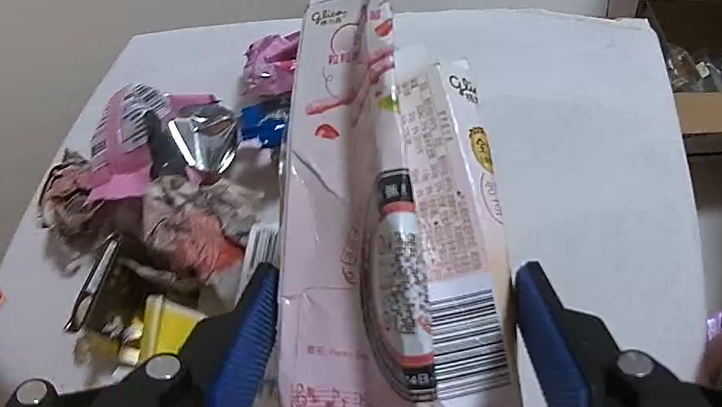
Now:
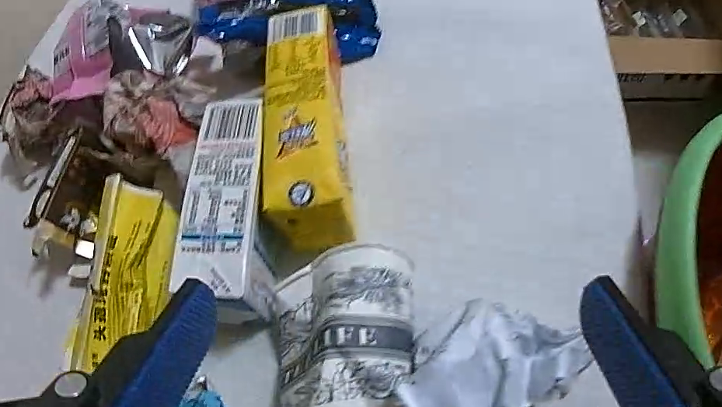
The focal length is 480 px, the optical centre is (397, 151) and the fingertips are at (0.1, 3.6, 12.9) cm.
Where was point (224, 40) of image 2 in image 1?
[270, 146]
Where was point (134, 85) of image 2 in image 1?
[175, 190]
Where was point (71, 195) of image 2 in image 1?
[113, 304]
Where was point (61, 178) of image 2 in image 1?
[102, 287]
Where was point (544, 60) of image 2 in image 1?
[615, 159]
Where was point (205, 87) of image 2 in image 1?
[252, 191]
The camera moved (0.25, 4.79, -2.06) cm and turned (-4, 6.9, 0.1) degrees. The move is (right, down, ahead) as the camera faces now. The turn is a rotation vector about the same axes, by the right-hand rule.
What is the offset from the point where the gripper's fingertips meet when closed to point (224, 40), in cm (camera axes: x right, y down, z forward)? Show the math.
In image 1: (270, 146)
Lens distortion: too large to triangulate
Depth: about 28.2 cm
Right of the camera: about -10.8 cm
Down from the camera: about -7.0 cm
Offset = (right, down, depth) - fingertips = (-10.8, -7.0, 28.2) - (0.1, 3.6, 12.9) = (-10.9, -10.6, 15.3) cm
Between the fingers? no
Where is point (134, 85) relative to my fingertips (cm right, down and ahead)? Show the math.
In image 1: (175, 190)
Lens distortion: too large to triangulate
Depth: about 26.8 cm
Right of the camera: about -16.6 cm
Down from the camera: about -4.1 cm
Offset = (right, down, depth) - fingertips = (-16.6, -4.1, 26.8) - (0.1, 3.6, 12.9) = (-16.7, -7.7, 13.9) cm
Between the fingers? no
